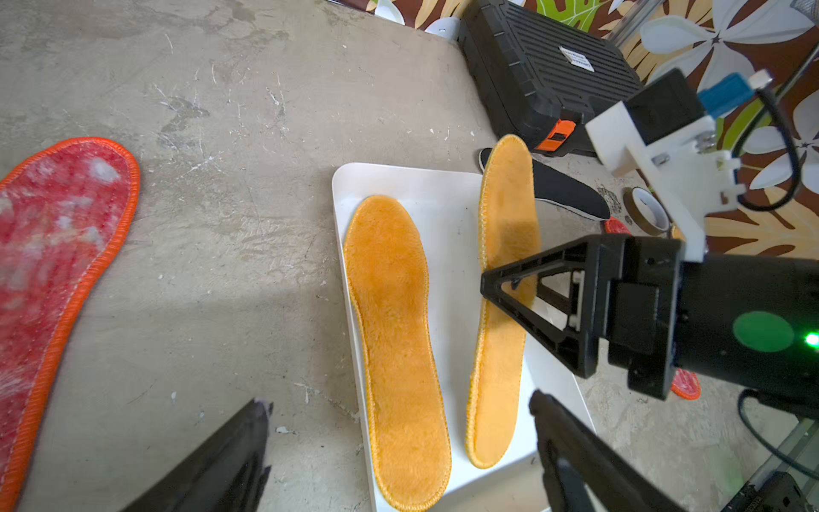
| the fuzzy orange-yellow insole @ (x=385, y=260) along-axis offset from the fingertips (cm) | 16.2 |
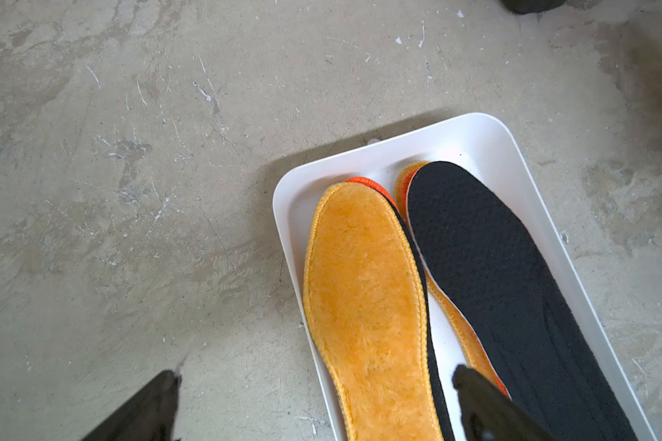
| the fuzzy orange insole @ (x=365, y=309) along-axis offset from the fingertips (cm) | 8.6 |
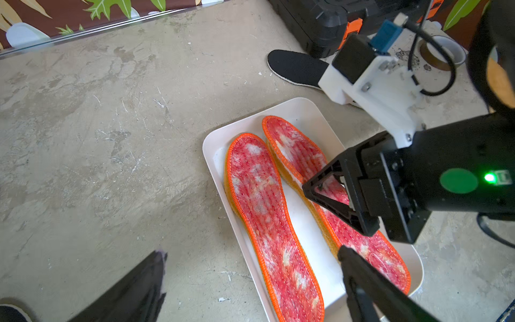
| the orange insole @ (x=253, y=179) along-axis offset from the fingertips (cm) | 15.0 |
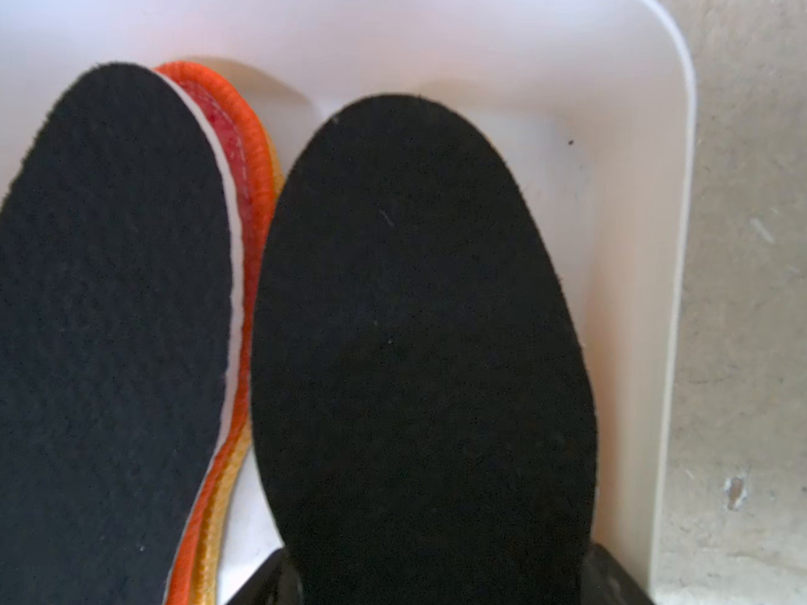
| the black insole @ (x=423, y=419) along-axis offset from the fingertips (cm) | 1.2 |
